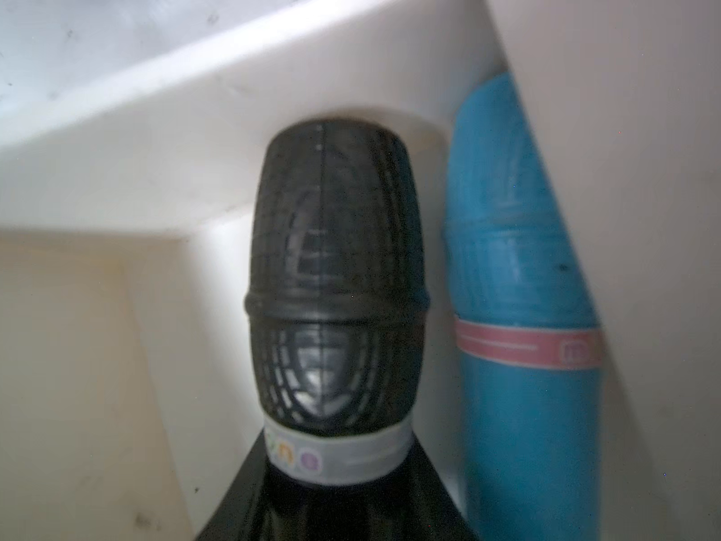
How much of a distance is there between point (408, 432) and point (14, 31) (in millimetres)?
216

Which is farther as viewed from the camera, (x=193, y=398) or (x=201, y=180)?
(x=193, y=398)

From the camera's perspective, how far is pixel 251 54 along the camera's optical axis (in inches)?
2.10

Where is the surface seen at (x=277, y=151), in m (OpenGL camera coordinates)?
(-0.018, 0.024, -0.064)

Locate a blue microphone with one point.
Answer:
(519, 281)

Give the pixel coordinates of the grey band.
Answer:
(338, 457)

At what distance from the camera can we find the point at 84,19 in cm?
12.3

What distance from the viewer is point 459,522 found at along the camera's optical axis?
6.2cm

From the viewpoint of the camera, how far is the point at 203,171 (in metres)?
0.076

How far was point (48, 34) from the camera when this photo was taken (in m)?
0.121

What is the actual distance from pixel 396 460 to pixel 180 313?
0.321 feet

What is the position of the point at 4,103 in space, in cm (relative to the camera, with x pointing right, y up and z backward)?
(-15.4, 6.7, -11.8)

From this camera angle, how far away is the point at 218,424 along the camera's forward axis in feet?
0.382

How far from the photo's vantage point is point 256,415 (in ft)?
0.384

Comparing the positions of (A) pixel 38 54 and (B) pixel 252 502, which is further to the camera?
(A) pixel 38 54

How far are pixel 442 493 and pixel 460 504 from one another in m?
0.059

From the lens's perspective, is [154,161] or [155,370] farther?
[155,370]

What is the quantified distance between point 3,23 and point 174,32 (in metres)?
0.076

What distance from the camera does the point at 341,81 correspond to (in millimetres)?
62
